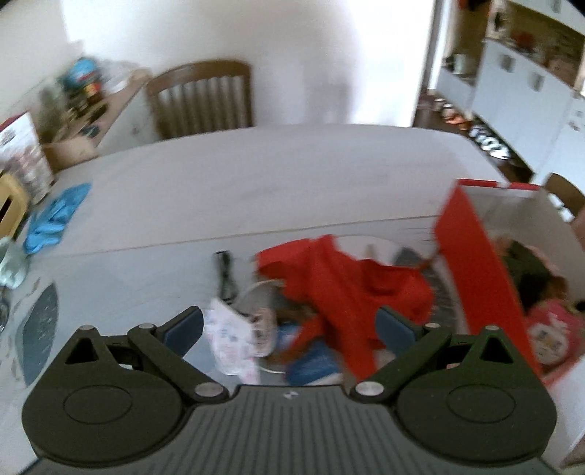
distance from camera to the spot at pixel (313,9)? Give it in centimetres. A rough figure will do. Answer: 81
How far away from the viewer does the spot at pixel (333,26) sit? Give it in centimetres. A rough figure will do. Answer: 88
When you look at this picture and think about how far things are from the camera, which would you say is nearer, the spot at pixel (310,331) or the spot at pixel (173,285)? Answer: spot at pixel (310,331)
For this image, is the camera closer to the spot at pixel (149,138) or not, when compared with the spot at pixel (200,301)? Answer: No
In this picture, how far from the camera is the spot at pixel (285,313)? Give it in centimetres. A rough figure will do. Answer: 28
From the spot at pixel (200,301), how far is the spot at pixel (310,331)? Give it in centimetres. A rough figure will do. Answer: 16
